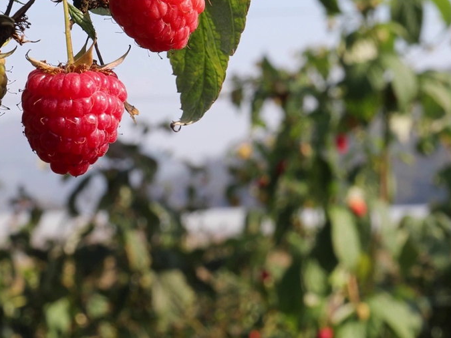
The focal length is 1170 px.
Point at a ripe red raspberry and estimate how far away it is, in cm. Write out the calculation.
Location: (71, 115)
Edges: (52, 170), (90, 69)
Apparent size = √((90 − 52)² + (170 − 69)²) = 108 px
Physical size ≈ 2.3 cm
Depth = focal length × physical size ÷ apparent size = 1170 × 2.3 ÷ 108 = 24.9 cm
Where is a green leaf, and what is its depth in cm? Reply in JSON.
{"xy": [214, 25], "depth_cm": 24.4}
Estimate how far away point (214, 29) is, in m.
0.245
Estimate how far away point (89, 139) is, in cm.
24.9
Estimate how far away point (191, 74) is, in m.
0.243
